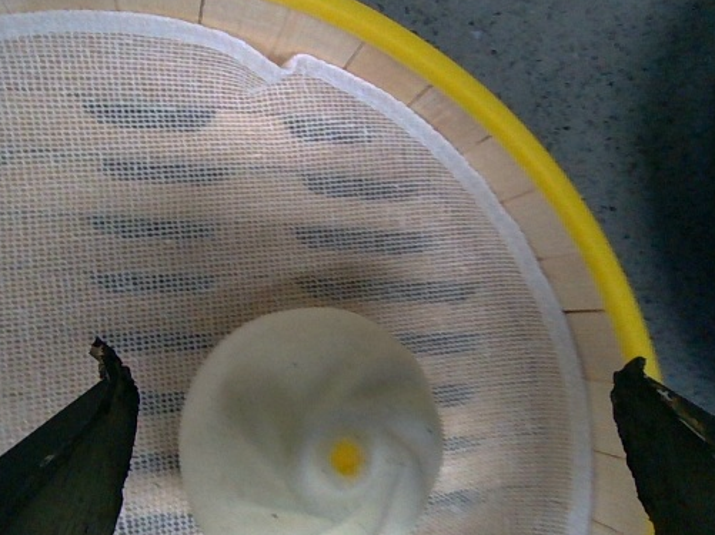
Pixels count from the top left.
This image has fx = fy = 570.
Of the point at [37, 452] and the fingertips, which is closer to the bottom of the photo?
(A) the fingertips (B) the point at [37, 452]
B
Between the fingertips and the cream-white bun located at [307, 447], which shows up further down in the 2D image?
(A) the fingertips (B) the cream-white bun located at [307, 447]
B
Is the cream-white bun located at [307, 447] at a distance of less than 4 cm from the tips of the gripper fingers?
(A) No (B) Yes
B
